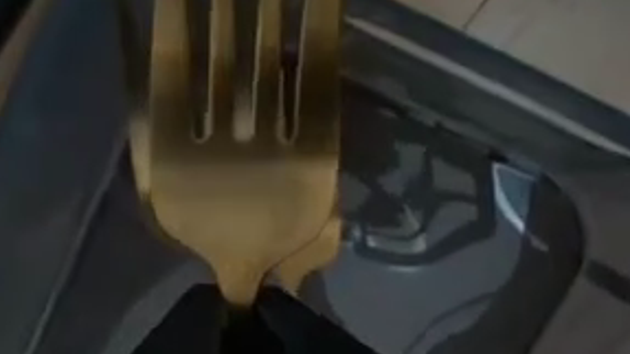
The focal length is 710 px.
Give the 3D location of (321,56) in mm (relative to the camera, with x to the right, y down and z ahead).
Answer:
(0, -18, 107)

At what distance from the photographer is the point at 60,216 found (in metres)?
0.18

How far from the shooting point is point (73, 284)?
0.19 metres

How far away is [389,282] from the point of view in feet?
0.63

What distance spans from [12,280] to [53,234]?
18 millimetres

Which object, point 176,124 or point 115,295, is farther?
point 115,295

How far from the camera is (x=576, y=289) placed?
0.647 feet

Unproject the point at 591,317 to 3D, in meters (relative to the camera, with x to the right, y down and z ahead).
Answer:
(0.071, 0.037, 0.199)

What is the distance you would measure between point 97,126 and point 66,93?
1.1 cm

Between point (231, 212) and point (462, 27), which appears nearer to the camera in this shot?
point (231, 212)

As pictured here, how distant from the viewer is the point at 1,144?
176 mm

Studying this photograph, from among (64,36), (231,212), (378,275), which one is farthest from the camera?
(378,275)

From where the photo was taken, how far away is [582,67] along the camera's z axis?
7.46 inches

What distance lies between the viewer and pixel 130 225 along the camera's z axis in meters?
0.18

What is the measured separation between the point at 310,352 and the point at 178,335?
0.62 inches

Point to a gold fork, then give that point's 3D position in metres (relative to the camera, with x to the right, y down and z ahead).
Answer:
(242, 108), at (-0.011, -0.010, 0.105)

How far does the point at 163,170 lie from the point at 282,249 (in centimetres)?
2.1

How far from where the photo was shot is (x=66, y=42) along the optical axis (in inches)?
6.75
